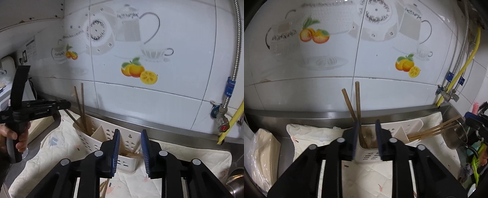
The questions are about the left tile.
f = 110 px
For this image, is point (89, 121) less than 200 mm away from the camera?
no
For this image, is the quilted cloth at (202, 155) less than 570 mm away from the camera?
yes
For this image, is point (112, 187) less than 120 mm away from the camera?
no
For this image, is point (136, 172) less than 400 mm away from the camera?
yes
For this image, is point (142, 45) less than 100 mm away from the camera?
no
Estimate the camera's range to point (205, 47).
7.1 in
